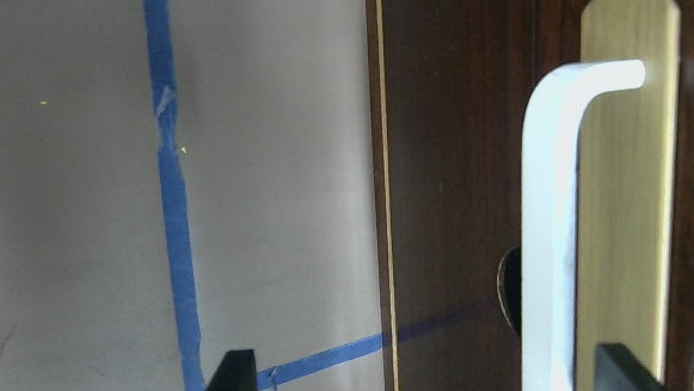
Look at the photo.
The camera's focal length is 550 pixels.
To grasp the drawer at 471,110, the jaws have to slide right.
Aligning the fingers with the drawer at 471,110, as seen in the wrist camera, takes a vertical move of 70 millimeters up.
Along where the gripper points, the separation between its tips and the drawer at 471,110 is 69 millimeters.
